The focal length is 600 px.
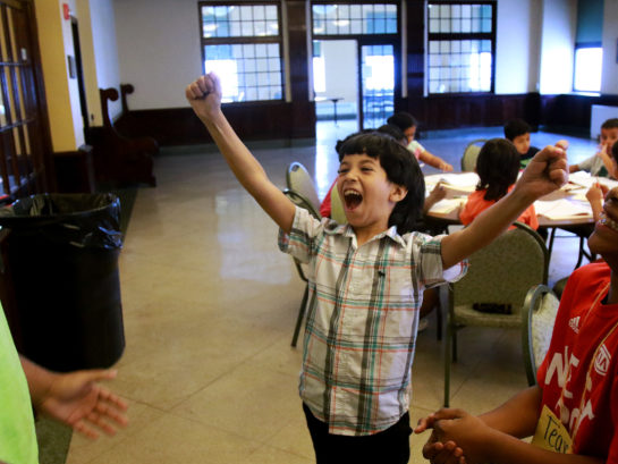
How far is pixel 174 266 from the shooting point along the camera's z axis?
4.92 meters

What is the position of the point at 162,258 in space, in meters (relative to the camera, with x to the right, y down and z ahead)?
(-1.24, 0.22, 5.14)

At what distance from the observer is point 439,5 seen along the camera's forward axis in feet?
41.3

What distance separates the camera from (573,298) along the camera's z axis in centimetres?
114

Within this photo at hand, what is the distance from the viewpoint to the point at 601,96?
12.0 meters

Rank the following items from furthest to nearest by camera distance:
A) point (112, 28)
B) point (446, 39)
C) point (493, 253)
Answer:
point (446, 39) → point (112, 28) → point (493, 253)

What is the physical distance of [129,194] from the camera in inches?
317

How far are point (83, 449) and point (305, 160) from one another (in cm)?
823

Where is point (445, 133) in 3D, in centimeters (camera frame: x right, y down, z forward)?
(302, -219, 1307)

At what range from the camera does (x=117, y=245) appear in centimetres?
301

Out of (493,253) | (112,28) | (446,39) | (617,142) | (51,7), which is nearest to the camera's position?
(493,253)

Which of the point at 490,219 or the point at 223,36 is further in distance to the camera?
the point at 223,36

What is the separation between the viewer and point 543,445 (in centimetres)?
112

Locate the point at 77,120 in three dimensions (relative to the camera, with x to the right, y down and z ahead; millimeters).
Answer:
(-2014, -971, 5276)

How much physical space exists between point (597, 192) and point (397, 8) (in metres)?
11.3

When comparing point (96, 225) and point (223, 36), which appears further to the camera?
point (223, 36)

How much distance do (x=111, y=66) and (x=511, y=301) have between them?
9031mm

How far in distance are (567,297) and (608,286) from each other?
0.34ft

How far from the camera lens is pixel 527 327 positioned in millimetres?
1491

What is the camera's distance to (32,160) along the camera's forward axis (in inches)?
181

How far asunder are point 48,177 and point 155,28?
7.57 meters

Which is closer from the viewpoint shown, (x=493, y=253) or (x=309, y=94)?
(x=493, y=253)

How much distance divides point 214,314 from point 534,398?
2882mm
